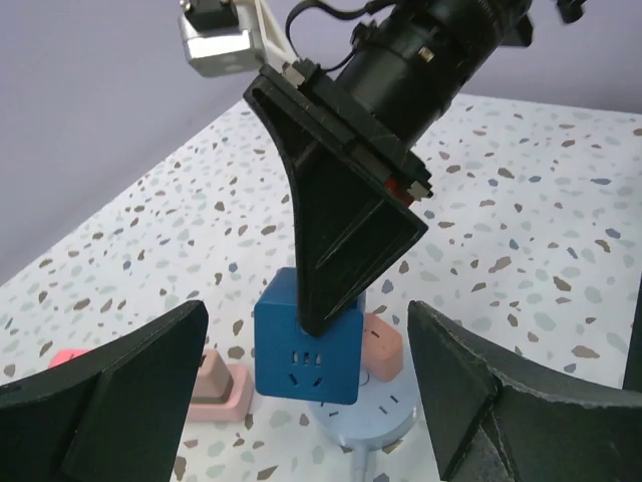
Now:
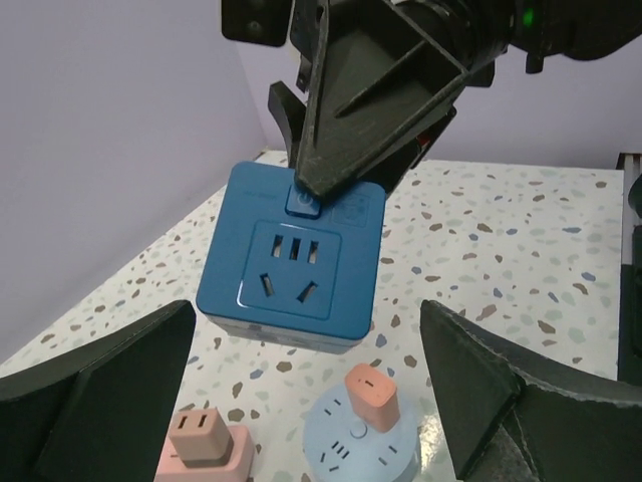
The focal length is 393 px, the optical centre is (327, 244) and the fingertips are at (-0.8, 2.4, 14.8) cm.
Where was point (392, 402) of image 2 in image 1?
[397, 354]
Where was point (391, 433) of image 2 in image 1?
[394, 383]
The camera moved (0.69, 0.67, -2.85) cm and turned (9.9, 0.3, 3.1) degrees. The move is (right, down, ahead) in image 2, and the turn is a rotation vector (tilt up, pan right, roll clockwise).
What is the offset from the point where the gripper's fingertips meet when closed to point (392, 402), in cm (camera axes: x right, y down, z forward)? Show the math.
Same point in image 1: (397, 354)
Lens distortion: small
Without the rotation = (397, 354) rotated by (-9.9, -0.3, -3.1) degrees = (408, 427)
Shift in y = 427 − 402 = 25 px
Pixels from centre = 427 − 244 = 183 px
Depth = (focal length × move down − pixels from centre × move ahead) ÷ shift = (393 × 0.67 − 183 × (-2.85)) ÷ 25 = (263.31 − (-521.55)) ÷ 25 = 784.86 ÷ 25 = 31.4 cm
Right of the camera = (x − centre x) × depth ÷ focal length = (392 − 327) × 31.4 ÷ 393 = 5.2 cm
Down from the camera = (y − centre y) × depth ÷ focal length = (402 − 244) × 31.4 ÷ 393 = 12.6 cm
Offset = (right, down, depth) − fingertips = (5.2, 12.6, 31.4) − (-0.8, 2.4, 14.8) = (6.0, 10.2, 16.6) cm
Is that point where the fingertips would close? no
